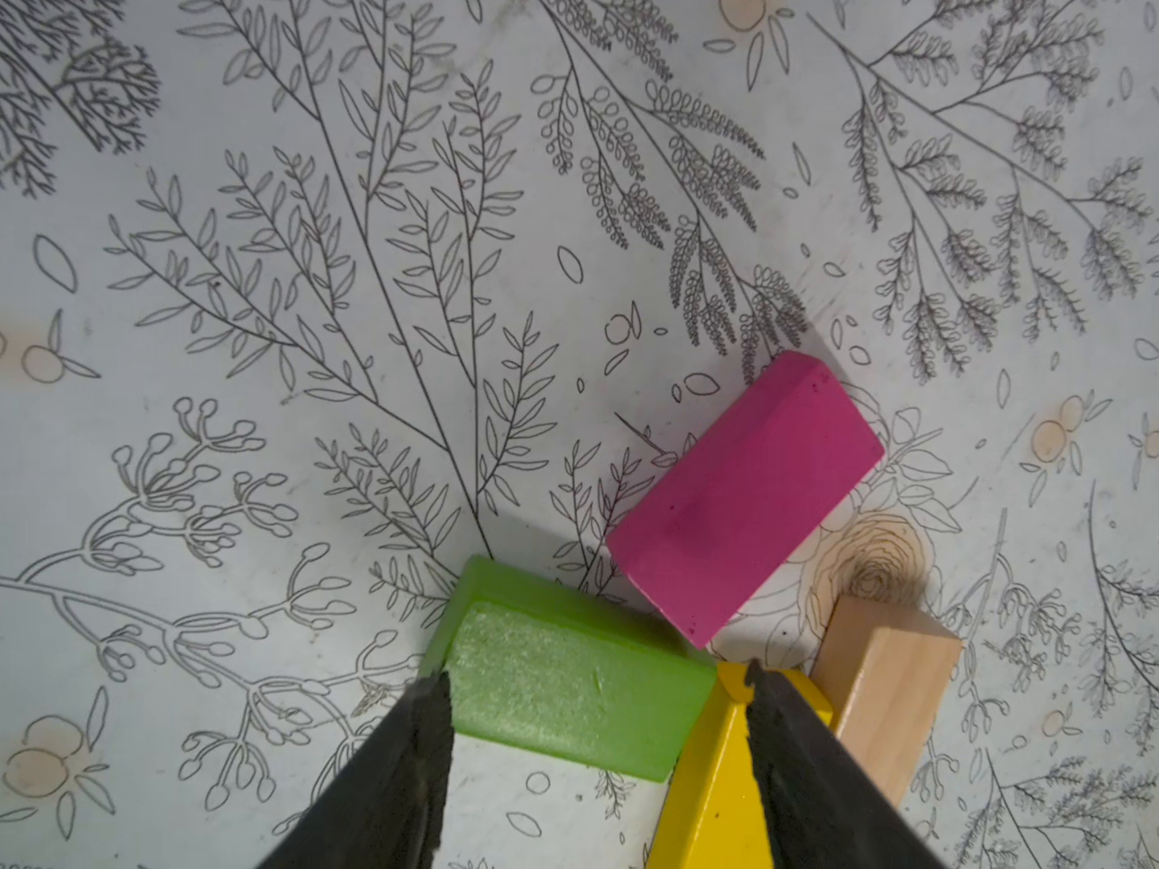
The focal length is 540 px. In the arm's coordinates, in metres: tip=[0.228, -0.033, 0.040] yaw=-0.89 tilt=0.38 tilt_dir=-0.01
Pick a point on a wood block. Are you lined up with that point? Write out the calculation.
Wood block: pixel (887, 682)
Spot straight below the gripper: (565, 631)
Error right in the picture ~ 0.084 m
Error up in the picture ~ -0.028 m
Picture right, in the arm's axes = (cos(yaw), sin(yaw)) = (cos(-0.89), sin(-0.89)) = (0.629, -0.777)
Picture up, in the arm's axes = (-sin(yaw), cos(yaw)) = (0.777, 0.629)
Move = error right * picture right + error up * picture up = 0.084 * (0.629, -0.777) + (-0.028) * (0.777, 0.629) = (0.031, -0.083) m
Target = tip + move = (0.228, -0.033) + (0.031, -0.083) = (0.259, -0.116) m
Distance to move = sqrt(0.031**2 + (-0.083)**2) = 0.089 m
Lined up (within 0.02 m)? 0.089 >= 0.02, so no
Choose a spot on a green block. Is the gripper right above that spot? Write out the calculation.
Green block: pixel (562, 690)
Spot straight below the gripper: (565, 631)
Error right in the picture ~ -0.001 m
Error up in the picture ~ -0.014 m
Picture right, in the arm's axes = (cos(yaw), sin(yaw)) = (cos(-0.89), sin(-0.89)) = (0.629, -0.777)
Picture up, in the arm's axes = (-sin(yaw), cos(yaw)) = (0.777, 0.629)
Move = error right * picture right + error up * picture up = -0.001 * (0.629, -0.777) + (-0.014) * (0.777, 0.629) = (-0.012, -0.008) m
Target = tip + move = (0.228, -0.033) + (-0.012, -0.008) = (0.216, -0.041) m
Distance to move = sqrt((-0.012)**2 + (-0.008)**2) = 0.014 m
Lined up (within 0.02 m)? 0.014 < 0.02, so yes
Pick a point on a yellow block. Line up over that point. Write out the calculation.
Yellow block: pixel (706, 782)
Spot straight below the gripper: (565, 631)
Error right in the picture ~ 0.036 m
Error up in the picture ~ -0.046 m
Picture right, in the arm's axes = (cos(yaw), sin(yaw)) = (cos(-0.89), sin(-0.89)) = (0.629, -0.777)
Picture up, in the arm's axes = (-sin(yaw), cos(yaw)) = (0.777, 0.629)
Move = error right * picture right + error up * picture up = 0.036 * (0.629, -0.777) + (-0.046) * (0.777, 0.629) = (-0.013, -0.057) m
Target = tip + move = (0.228, -0.033) + (-0.013, -0.057) = (0.215, -0.090) m
Distance to move = sqrt((-0.013)**2 + (-0.057)**2) = 0.058 m
Already lined up (within 0.02 m)? 0.058 >= 0.02, so no
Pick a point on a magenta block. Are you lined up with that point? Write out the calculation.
Magenta block: pixel (743, 497)
Spot straight below the gripper: (565, 631)
Error right in the picture ~ 0.039 m
Error up in the picture ~ 0.023 m
Picture right, in the arm's axes = (cos(yaw), sin(yaw)) = (cos(-0.89), sin(-0.89)) = (0.629, -0.777)
Picture up, in the arm's axes = (-sin(yaw), cos(yaw)) = (0.777, 0.629)
Move = error right * picture right + error up * picture up = 0.039 * (0.629, -0.777) + 0.023 * (0.777, 0.629) = (0.042, -0.016) m
Target = tip + move = (0.228, -0.033) + (0.042, -0.016) = (0.270, -0.049) m
Distance to move = sqrt(0.042**2 + (-0.016)**2) = 0.045 m
Lined up (within 0.02 m)? 0.045 >= 0.02, so no
